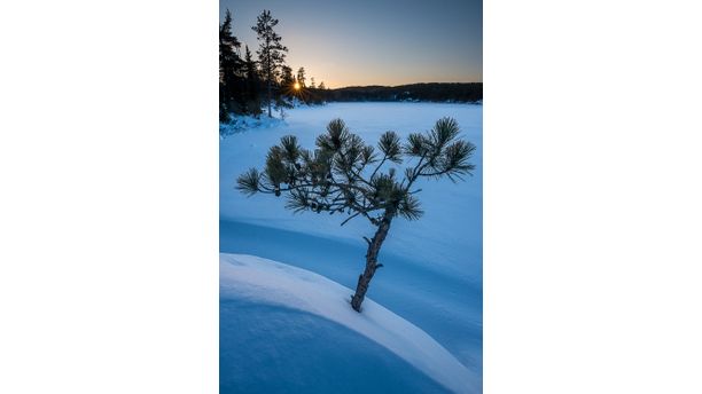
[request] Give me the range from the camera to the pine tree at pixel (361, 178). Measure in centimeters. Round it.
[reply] From the viewpoint of this photo, the pine tree at pixel (361, 178) is 142 cm away.
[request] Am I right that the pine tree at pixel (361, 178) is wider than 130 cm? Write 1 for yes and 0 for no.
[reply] 0
